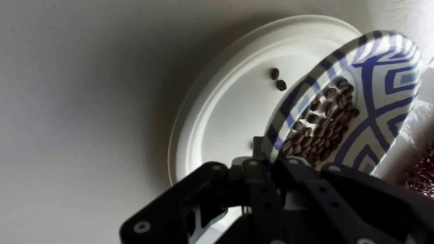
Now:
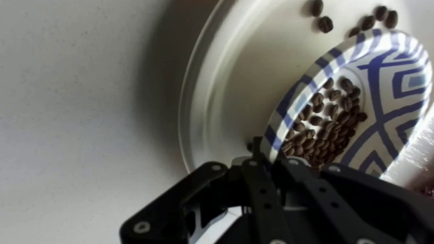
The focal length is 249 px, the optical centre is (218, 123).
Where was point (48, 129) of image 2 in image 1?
[68, 149]
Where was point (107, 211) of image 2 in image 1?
[101, 218]
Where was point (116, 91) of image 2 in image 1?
[124, 124]
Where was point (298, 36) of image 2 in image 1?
[262, 91]
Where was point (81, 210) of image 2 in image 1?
[80, 216]
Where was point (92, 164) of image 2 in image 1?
[96, 178]
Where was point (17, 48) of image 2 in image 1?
[59, 91]
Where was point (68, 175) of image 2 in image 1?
[76, 186]
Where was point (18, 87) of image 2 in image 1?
[53, 118]
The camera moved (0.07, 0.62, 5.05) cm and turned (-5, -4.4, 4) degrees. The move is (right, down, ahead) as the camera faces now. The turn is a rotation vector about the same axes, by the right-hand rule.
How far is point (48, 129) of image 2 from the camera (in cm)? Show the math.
Match in image 1: (68, 149)
Lens distortion: small
With the camera's turn undone = (68, 149) rotated by (5, 4.4, -4) degrees = (95, 136)
Parallax in x = 95 − 48 = 47 px
Pixels from centre = 95 − 218 = -123 px
Depth = (focal length × move right − pixels from centre × move ahead) / parallax = (249 × 0.07 − (-123) × 5.05) / 47 = (17.43 − (-621.15)) / 47 = 638.58 / 47 = 13.6 cm
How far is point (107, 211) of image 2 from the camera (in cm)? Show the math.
Match in image 1: (101, 218)
Lens distortion: small
With the camera's turn undone = (101, 218) rotated by (5, 4.4, -4) degrees = (132, 198)
Parallax in x = 132 − 107 = 25 px
Pixels from centre = 132 − 218 = -86 px
Depth = (focal length × move right − pixels from centre × move ahead) / parallax = (249 × 0.07 − (-86) × 5.05) / 25 = (17.43 − (-434.3)) / 25 = 451.73 / 25 = 18.1 cm
